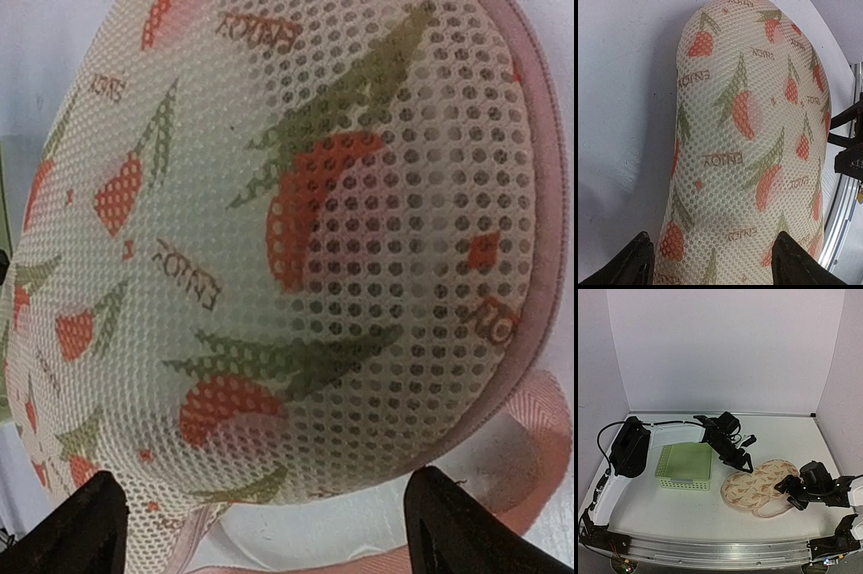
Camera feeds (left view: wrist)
Q: gripper to the pale pink edging located at (545, 239): go left or go right?
A: Hmm, right.
